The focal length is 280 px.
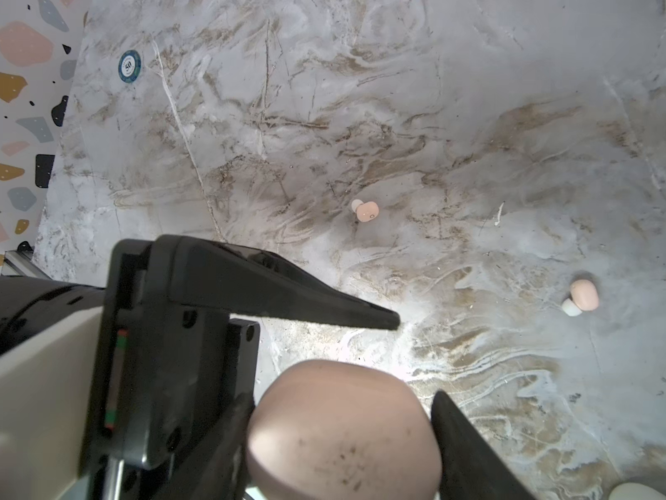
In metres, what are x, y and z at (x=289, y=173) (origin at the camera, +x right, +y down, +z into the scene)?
(-0.046, -0.078, 0.303)

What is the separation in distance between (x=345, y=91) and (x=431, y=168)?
0.376 feet

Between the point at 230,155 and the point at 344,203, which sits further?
the point at 230,155

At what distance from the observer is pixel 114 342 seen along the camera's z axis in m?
0.097

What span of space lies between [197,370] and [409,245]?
19.9 centimetres

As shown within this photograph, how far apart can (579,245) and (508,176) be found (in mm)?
73

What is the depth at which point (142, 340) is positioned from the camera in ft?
0.306

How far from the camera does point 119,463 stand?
93mm

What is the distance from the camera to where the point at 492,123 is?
0.232 metres

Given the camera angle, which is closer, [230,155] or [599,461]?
[599,461]

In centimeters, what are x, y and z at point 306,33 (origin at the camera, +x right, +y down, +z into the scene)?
(-2.7, -21.5, 29.5)

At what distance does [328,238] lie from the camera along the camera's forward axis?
28.7 centimetres

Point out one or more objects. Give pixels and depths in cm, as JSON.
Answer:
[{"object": "marble table", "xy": [425, 108], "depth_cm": 25.2}, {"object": "pink charging case", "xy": [343, 432], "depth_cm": 7.8}]

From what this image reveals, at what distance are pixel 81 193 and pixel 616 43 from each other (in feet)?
2.096

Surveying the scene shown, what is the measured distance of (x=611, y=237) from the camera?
0.665 ft

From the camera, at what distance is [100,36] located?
1.367 feet

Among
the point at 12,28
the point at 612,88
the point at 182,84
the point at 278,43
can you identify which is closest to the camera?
the point at 612,88

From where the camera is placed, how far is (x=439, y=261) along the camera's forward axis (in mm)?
248
